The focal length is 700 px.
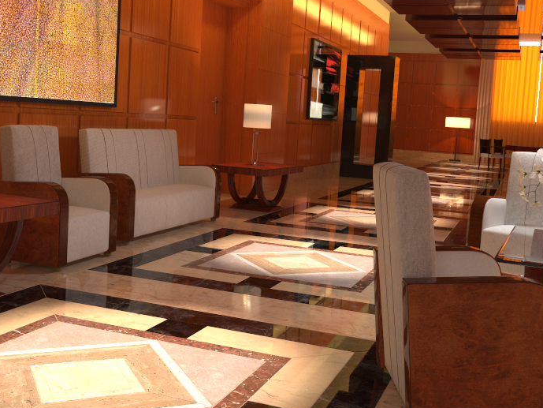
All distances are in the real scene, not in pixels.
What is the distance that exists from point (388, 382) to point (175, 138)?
4.68m

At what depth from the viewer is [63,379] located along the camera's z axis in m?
2.90

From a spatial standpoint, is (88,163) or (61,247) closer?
(61,247)

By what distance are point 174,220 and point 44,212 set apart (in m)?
2.30

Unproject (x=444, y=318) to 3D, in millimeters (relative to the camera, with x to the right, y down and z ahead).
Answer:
(608, 400, 2477)

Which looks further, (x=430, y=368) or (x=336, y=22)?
(x=336, y=22)

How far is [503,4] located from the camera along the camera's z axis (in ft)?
38.9

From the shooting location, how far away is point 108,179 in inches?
208

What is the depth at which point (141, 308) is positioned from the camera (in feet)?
13.1

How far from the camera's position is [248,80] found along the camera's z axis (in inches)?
386

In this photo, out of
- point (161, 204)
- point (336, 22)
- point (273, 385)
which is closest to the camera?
point (273, 385)

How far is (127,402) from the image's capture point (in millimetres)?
2712

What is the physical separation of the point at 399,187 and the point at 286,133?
30.0 feet

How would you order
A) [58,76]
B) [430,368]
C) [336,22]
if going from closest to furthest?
[430,368]
[58,76]
[336,22]

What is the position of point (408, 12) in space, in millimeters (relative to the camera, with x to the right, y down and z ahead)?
(2619, -3659, 13240)

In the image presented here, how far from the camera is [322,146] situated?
1373 cm

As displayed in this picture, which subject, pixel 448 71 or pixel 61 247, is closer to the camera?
pixel 61 247

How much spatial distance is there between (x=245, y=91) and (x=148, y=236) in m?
4.11

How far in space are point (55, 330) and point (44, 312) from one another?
329 mm

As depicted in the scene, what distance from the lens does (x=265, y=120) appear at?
27.1 feet

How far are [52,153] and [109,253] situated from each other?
0.86 m

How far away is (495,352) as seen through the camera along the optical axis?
2495mm

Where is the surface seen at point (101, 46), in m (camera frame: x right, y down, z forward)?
(-1.56, -1.43, 6.31)
